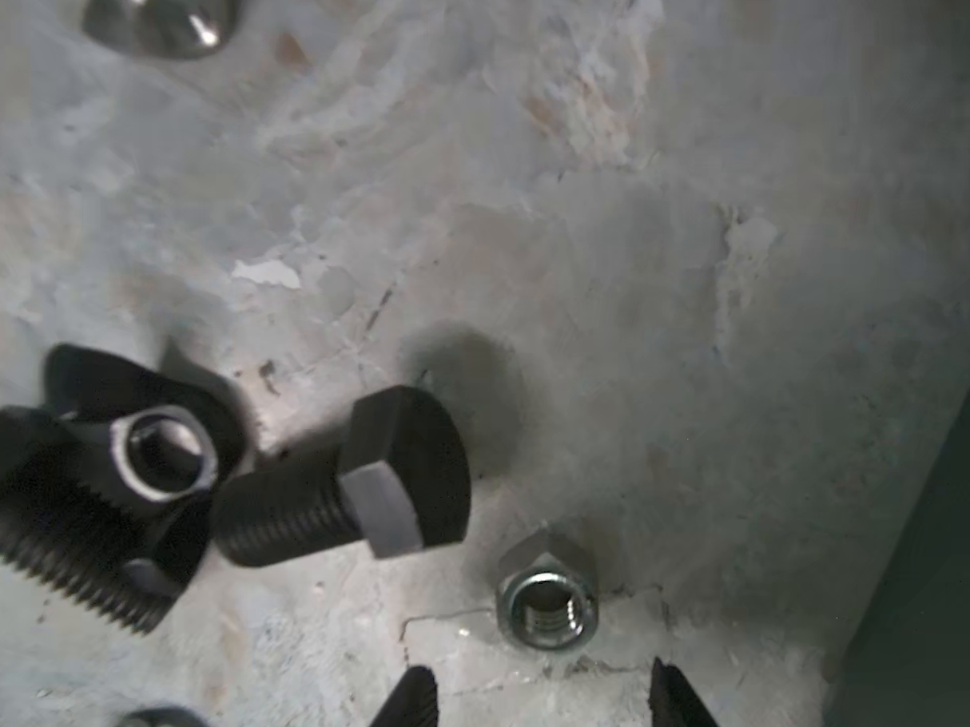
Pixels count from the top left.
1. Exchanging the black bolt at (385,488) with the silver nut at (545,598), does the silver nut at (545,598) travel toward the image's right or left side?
left
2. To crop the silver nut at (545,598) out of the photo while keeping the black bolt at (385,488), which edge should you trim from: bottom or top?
bottom
